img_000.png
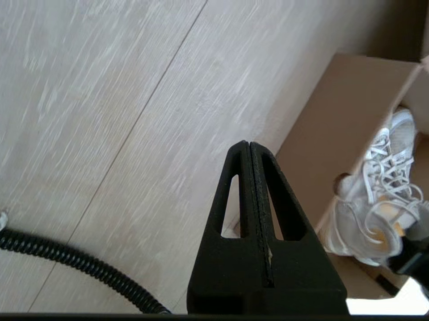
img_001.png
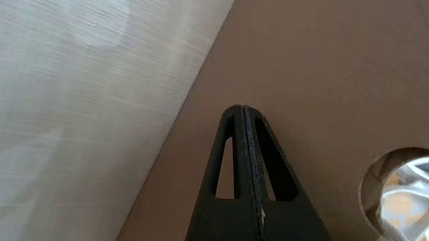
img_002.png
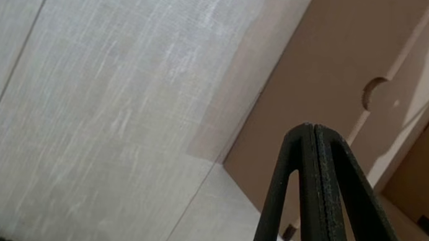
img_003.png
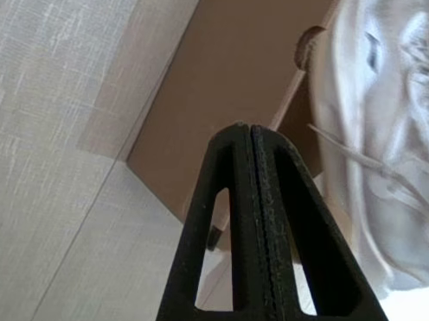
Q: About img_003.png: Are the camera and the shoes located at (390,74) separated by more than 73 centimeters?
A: No
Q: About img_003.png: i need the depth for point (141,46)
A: ~36.3 centimeters
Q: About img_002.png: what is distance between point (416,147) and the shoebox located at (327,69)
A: ~28.7 centimeters
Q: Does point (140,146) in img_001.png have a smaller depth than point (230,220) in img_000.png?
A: Yes
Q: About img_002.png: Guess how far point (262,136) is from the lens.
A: ~34.8 centimeters
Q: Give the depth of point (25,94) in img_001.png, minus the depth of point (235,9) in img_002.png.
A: -17.6 centimeters
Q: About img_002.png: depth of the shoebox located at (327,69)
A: ~30.7 centimeters
